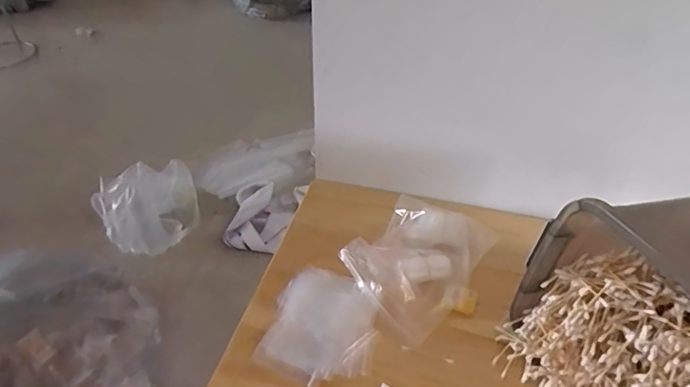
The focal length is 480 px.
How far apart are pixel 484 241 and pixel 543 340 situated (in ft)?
0.694

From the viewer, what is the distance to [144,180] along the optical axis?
1.444 m

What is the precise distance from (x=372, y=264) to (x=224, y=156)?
49.96 inches

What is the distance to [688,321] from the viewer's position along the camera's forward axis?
1.898 ft

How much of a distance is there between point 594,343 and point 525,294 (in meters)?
0.102

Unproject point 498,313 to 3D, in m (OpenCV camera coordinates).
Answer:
(0.226, 0.178, 0.719)

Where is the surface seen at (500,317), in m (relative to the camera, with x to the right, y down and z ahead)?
(0.226, 0.181, 0.711)

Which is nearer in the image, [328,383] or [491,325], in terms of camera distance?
[328,383]

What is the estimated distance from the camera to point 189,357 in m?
1.236

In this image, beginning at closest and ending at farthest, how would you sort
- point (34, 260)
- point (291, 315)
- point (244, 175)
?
point (291, 315) → point (34, 260) → point (244, 175)

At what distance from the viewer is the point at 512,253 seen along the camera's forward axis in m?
0.808

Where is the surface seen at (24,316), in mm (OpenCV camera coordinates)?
(-748, 288, 1083)

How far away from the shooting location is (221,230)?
5.099 feet

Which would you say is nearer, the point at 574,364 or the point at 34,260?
the point at 574,364

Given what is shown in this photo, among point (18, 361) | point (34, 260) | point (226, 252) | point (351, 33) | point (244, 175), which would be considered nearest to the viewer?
point (351, 33)

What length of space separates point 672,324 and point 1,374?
47.77 inches

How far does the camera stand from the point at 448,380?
64.7cm

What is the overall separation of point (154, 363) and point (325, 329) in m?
0.691

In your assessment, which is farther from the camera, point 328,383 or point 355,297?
point 355,297

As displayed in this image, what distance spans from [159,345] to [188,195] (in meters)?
0.535

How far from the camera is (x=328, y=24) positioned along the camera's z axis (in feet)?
2.571

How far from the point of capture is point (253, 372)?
64.5 centimetres

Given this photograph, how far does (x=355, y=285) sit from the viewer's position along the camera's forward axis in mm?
736
